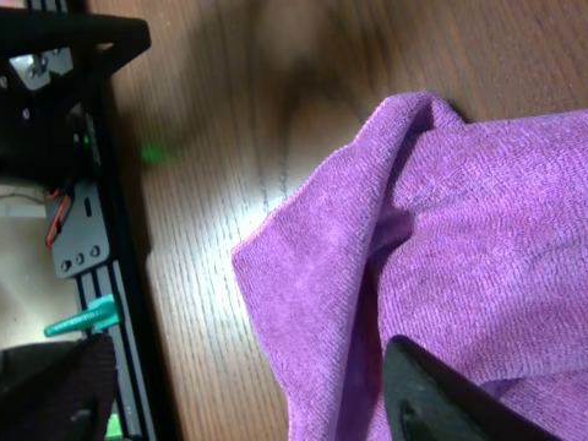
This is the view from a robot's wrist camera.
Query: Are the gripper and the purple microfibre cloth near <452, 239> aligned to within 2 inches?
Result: no
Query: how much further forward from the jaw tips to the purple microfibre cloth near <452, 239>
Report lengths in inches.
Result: 3.4 inches
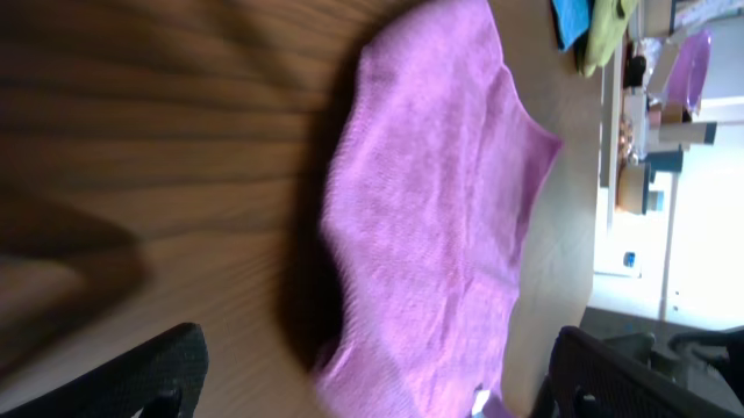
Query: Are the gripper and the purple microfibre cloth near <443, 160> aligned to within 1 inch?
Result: no
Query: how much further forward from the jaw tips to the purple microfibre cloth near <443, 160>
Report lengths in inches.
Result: 6.3 inches
